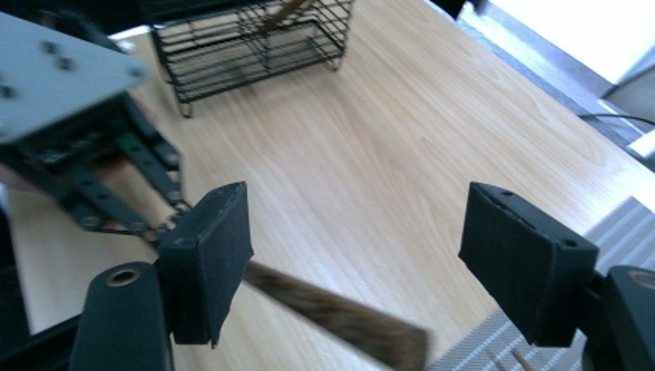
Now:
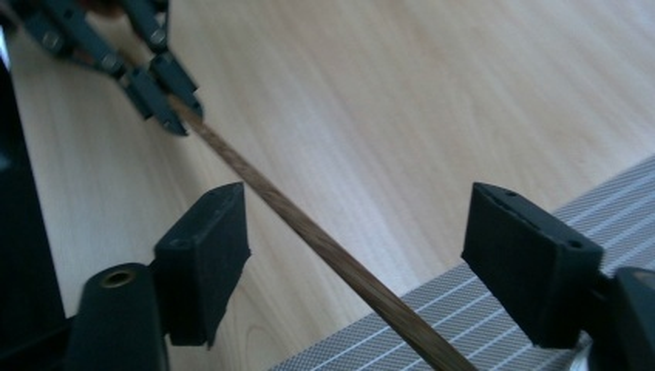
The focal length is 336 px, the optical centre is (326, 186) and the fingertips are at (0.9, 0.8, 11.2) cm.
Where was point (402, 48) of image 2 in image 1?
[364, 161]
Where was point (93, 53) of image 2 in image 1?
[122, 220]
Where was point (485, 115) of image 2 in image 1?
[441, 215]
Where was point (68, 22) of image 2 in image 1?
[102, 201]
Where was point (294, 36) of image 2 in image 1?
[271, 157]
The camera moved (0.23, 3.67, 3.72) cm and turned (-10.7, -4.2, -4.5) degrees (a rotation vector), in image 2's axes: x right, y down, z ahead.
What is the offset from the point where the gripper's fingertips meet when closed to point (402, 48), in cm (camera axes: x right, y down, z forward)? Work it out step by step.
Match in image 1: (364, 161)
Lens distortion: small
Without the rotation = (364, 161) rotated by (10.7, 4.2, 4.5) degrees = (395, 100)
Disparity in y = 100 - 48 = 52 px
Pixels from centre = 100 - 186 = -86 px
Depth = (focal length × move down - pixels from centre × move ahead) / disparity = (336 × 3.67 - (-86) × 3.72) / 52 = (1233.12 - (-319.92)) / 52 = 1553.04 / 52 = 29.9 cm
Right of the camera = (x - centre x) × depth / focal length = (402 - 326) × 29.9 / 336 = 6.8 cm
Down from the camera = (y - centre y) × depth / focal length = (48 - 186) × 29.9 / 336 = -12.3 cm
From the fingertips = (right, down, depth) - fingertips = (6.8, -12.3, 29.9) - (0.9, 0.8, 11.2) = (5.9, -13.1, 18.7) cm
Is that point where the fingertips would close? no
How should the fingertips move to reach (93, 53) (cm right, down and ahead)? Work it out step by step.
Match in image 1: (122, 220)
Lens distortion: small
Without the rotation = (122, 220) rotated by (10.7, 4.2, 4.5) degrees = (154, 142)
Disparity in y = 142 - 53 = 89 px
Pixels from centre = 142 - 186 = -44 px
Depth = (focal length × move down - pixels from centre × move ahead) / disparity = (336 × 3.67 - (-44) × 3.72) / 89 = (1233.12 - (-163.68)) / 89 = 1396.8 / 89 = 15.7 cm
Right of the camera = (x - centre x) × depth / focal length = (93 - 326) × 15.7 / 336 = -10.9 cm
Down from the camera = (y - centre y) × depth / focal length = (53 - 186) × 15.7 / 336 = -6.2 cm
From the fingertips = (right, down, depth) - fingertips = (-10.9, -6.2, 15.7) - (0.9, 0.8, 11.2) = (-11.8, -7.0, 4.5) cm
Is that point where the fingertips would close? no
